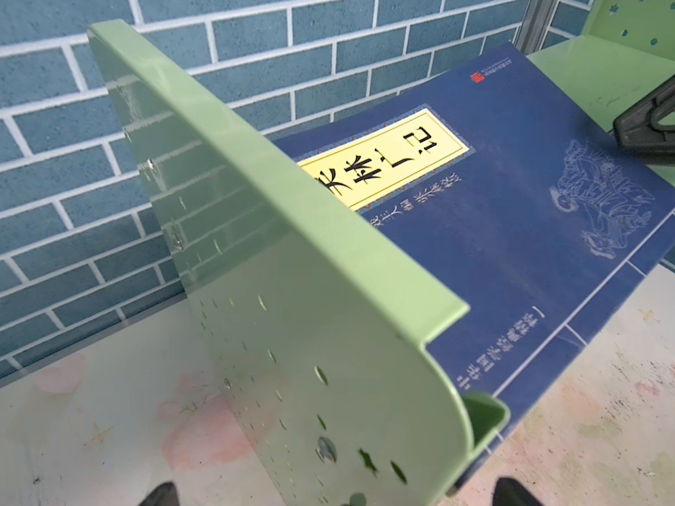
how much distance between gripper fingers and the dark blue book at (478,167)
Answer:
13.2 centimeters
